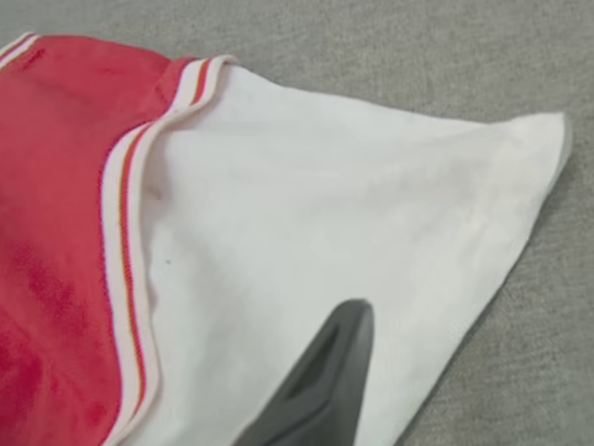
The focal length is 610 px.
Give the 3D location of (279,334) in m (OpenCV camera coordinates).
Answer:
(-0.004, 0.029, 0.166)

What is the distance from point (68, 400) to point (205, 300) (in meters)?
0.05

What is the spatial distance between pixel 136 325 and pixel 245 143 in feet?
0.21

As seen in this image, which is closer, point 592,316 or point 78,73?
point 592,316

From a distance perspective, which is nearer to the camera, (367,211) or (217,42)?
(367,211)

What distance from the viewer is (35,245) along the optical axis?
21.1 cm

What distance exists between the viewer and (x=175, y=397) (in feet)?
0.53

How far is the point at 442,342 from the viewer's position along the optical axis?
0.479 ft

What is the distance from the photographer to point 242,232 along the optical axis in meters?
0.18

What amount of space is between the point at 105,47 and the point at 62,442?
14.5cm

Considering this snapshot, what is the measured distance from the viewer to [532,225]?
0.15 m

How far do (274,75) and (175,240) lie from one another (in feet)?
0.23

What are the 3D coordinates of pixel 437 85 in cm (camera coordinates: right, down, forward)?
(4.3, -4.3, 18.9)

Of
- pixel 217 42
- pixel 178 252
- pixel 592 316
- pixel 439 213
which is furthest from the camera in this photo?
pixel 217 42

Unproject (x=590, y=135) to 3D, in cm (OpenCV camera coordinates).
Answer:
(7.9, -2.6, 15.6)

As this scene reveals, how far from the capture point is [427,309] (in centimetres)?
15.2

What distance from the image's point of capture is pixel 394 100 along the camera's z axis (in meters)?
0.19

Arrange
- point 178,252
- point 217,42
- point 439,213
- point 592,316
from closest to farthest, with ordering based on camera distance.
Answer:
1. point 592,316
2. point 439,213
3. point 178,252
4. point 217,42

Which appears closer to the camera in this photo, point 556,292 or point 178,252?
point 556,292

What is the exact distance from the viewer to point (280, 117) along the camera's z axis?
0.21 meters

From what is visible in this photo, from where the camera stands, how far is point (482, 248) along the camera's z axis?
152mm

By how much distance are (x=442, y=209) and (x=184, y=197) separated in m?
0.08

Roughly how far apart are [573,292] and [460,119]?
2.61 inches
